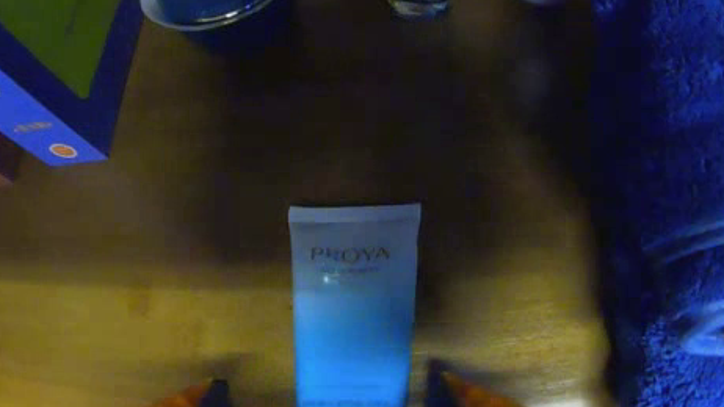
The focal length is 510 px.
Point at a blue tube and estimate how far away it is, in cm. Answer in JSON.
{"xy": [353, 240], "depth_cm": 18.4}
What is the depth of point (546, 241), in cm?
17.6
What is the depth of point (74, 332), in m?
0.20
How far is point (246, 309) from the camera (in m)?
0.19
